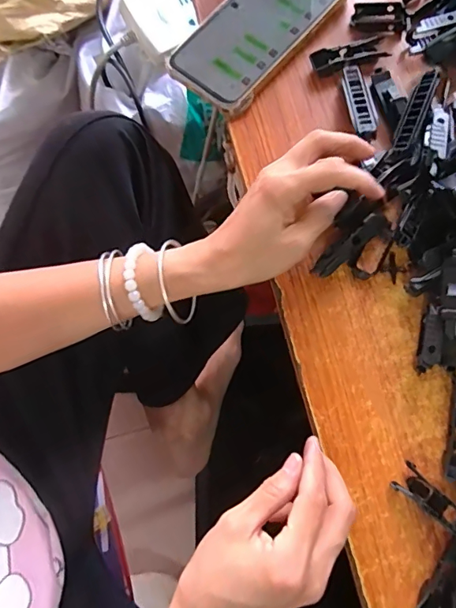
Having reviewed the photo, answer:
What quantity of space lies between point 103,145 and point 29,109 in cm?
33.2

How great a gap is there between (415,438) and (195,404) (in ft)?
0.923

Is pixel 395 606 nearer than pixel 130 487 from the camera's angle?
Yes

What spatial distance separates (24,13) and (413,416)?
0.596 m

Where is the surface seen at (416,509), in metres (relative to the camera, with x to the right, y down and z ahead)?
(0.125, 0.135, 0.291)

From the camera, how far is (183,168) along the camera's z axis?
604mm

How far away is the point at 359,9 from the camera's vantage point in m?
0.391

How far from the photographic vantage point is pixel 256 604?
240mm

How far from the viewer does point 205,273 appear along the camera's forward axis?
311mm

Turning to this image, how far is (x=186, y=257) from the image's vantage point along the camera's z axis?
0.321m

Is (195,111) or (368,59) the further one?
(195,111)

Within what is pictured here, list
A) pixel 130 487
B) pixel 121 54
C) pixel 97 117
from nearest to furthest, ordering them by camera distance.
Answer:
pixel 97 117
pixel 121 54
pixel 130 487

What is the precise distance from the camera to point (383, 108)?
36.4 cm

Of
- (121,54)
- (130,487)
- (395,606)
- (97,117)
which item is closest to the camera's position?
(395,606)

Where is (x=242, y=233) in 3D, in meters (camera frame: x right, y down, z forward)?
(0.011, -0.046, 0.295)

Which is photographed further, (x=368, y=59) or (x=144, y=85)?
(x=144, y=85)

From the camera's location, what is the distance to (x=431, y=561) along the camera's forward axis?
0.280m

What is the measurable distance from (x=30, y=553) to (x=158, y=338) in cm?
19.7

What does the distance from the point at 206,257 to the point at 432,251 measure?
160 millimetres

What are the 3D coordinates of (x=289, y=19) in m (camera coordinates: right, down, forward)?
(0.055, -0.249, 0.391)

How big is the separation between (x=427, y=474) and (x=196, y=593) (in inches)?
6.36

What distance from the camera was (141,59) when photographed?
0.551 m

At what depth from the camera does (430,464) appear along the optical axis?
0.297 metres
